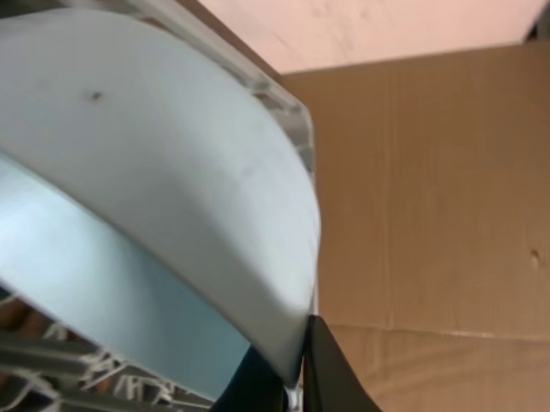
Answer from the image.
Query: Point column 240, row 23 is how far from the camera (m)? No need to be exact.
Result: 0.47
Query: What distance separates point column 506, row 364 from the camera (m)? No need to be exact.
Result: 0.52
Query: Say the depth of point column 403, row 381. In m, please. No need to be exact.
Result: 0.57
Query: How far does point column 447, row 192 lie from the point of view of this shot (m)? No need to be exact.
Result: 0.55
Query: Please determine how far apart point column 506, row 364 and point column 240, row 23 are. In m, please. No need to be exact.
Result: 0.57
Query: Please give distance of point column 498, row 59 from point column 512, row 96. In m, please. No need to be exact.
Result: 0.06
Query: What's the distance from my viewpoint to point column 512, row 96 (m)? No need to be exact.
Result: 0.52
